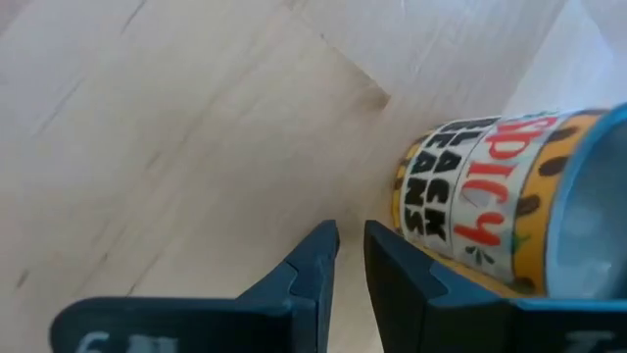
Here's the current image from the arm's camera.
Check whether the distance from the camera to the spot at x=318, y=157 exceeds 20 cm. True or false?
false
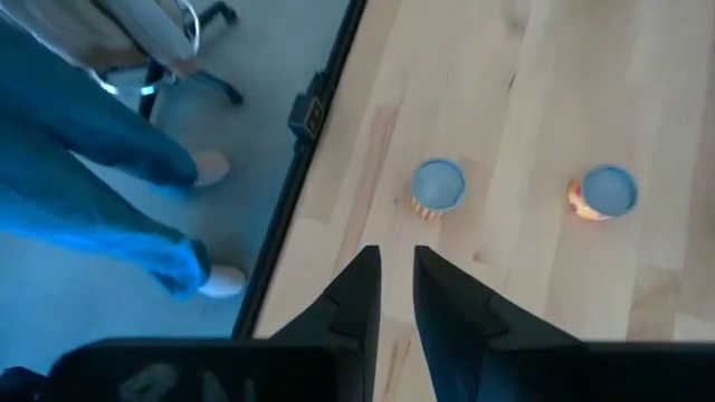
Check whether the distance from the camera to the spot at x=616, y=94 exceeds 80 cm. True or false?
false
